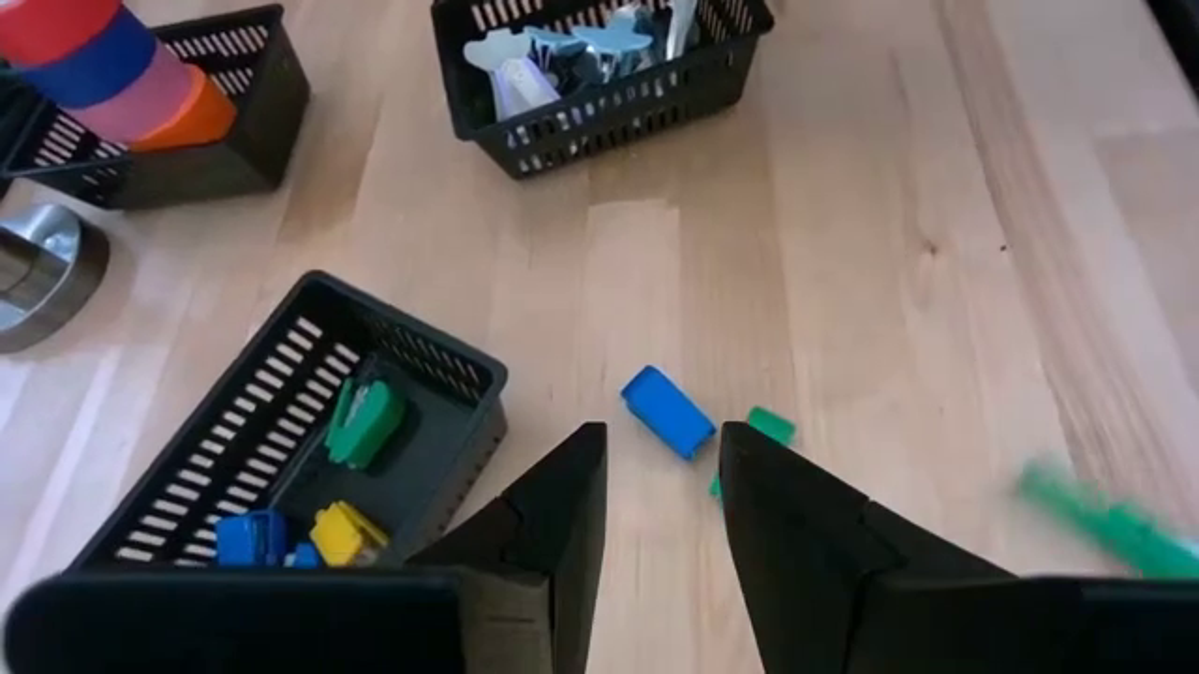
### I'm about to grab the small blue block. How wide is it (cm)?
2.0 cm.

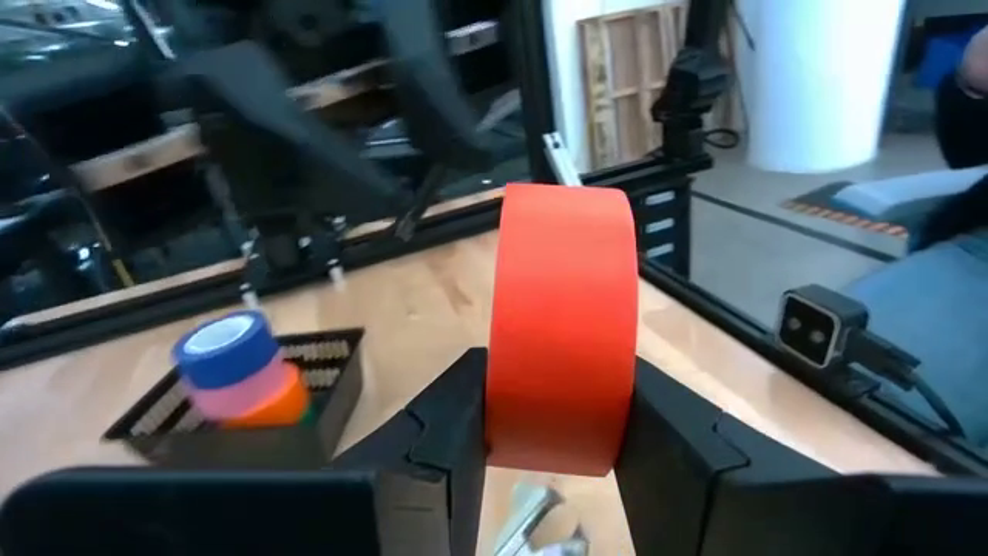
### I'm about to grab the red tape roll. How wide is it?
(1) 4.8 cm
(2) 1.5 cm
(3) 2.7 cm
3

